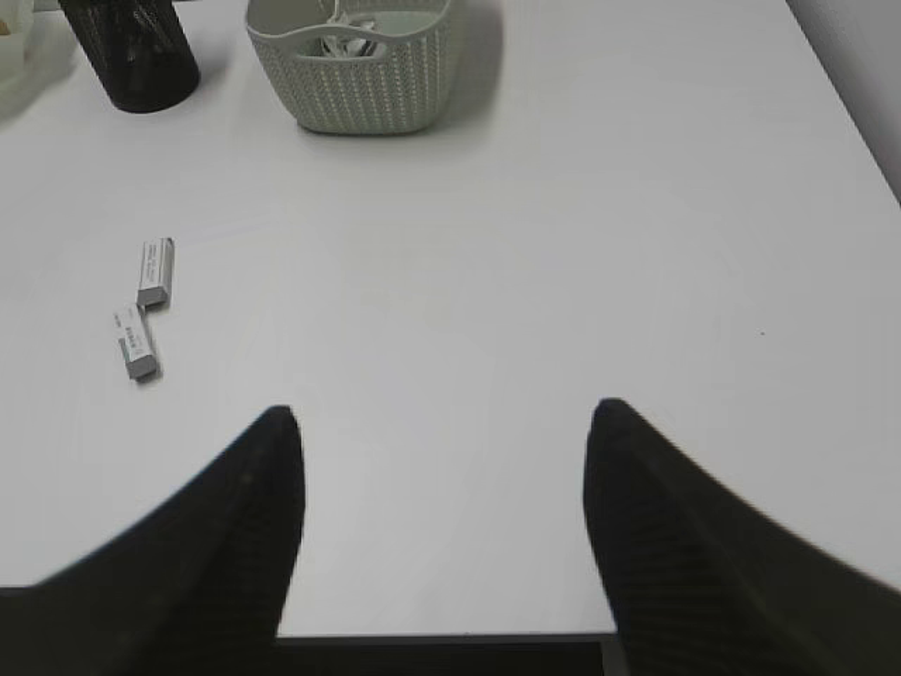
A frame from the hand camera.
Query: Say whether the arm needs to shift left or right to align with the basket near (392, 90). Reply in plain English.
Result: Confirmed: left.
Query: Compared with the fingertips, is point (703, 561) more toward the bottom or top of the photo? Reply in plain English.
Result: Point (703, 561) is nearer the bottom of the photo than the fingertips.
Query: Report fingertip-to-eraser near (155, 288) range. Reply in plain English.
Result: The gap is 370 mm.
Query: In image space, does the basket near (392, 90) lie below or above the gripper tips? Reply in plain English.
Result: In the image, the basket near (392, 90) is above the gripper tips.
